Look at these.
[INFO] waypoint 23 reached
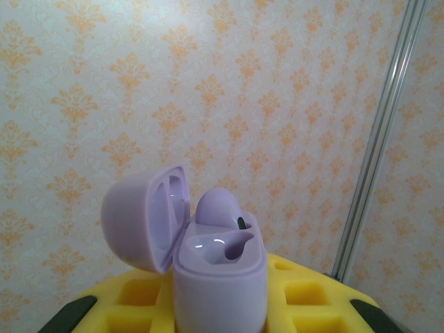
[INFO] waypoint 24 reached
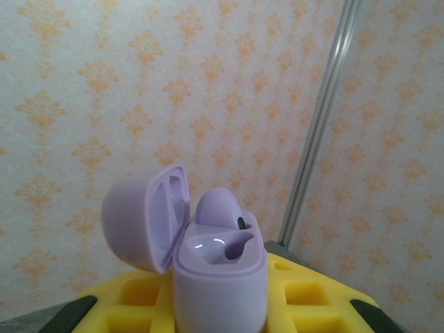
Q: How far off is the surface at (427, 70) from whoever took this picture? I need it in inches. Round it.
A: 25 inches.
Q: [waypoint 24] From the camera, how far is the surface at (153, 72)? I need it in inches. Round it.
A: 19 inches.
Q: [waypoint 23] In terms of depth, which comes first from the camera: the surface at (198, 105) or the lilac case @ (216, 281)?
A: The lilac case @ (216, 281).
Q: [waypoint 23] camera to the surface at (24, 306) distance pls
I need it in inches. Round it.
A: 16 inches.
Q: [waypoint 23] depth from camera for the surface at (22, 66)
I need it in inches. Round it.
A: 14 inches.
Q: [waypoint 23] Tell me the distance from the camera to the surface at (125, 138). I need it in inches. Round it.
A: 17 inches.
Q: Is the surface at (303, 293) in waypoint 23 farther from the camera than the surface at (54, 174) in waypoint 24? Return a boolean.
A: False
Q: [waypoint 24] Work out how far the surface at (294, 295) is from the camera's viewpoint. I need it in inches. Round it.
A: 3 inches.
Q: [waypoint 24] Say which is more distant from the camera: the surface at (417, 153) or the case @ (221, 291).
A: The surface at (417, 153).
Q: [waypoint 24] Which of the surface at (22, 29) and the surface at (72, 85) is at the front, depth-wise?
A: The surface at (22, 29).
